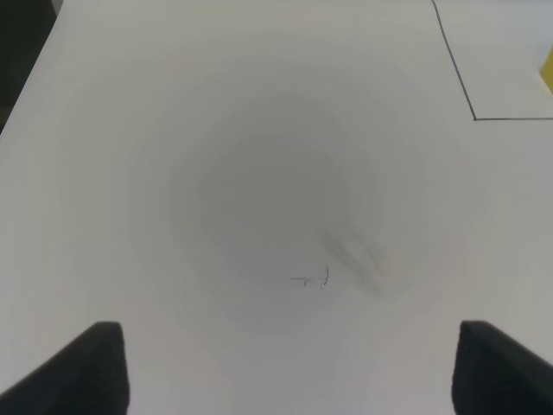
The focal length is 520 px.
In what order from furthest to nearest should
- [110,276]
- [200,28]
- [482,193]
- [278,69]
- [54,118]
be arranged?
[200,28]
[278,69]
[54,118]
[482,193]
[110,276]

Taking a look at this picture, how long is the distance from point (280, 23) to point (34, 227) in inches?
13.89

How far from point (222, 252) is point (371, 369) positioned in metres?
0.145

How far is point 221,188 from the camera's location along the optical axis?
463mm

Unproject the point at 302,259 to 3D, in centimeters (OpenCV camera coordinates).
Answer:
(2.2, 4.4, 41.6)

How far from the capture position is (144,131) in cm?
50.8

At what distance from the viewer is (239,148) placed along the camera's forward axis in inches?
19.39

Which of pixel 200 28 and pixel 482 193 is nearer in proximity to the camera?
pixel 482 193

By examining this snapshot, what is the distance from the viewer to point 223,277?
40.8cm

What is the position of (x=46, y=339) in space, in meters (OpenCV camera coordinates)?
(-0.163, 0.096, 0.378)

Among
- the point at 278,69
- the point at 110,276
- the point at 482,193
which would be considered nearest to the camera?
the point at 110,276

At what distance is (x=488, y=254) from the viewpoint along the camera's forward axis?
1.369 ft

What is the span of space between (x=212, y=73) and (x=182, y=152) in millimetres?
115

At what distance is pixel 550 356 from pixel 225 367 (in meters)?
0.226

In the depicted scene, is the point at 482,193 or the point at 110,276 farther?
the point at 482,193

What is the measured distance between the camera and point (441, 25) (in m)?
0.608

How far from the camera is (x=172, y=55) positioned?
0.580m

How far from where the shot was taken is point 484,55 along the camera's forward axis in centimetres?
57.2

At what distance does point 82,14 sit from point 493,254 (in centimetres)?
52.7

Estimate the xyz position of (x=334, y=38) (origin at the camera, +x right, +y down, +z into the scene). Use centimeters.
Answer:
(6.7, -18.7, 59.4)

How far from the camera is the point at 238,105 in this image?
1.732 feet

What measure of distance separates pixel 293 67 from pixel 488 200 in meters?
0.245
